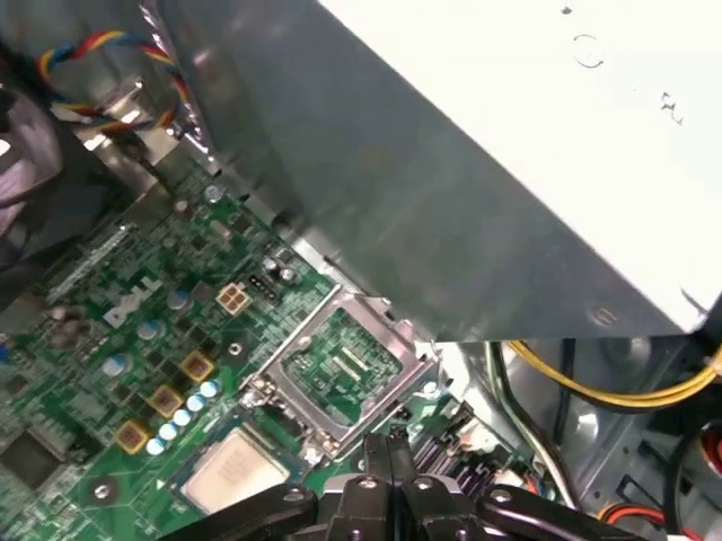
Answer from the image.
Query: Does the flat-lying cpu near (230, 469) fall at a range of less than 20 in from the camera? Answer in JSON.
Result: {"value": true}
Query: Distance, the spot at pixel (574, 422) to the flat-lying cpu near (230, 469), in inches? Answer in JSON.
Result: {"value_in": 6.5}
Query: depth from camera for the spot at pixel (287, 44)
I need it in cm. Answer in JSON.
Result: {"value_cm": 8.6}
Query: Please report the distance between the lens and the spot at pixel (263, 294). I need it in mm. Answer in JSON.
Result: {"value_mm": 194}
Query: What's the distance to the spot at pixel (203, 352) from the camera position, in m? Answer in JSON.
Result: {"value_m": 0.191}
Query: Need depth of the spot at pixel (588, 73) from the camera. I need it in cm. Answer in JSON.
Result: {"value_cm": 7.3}
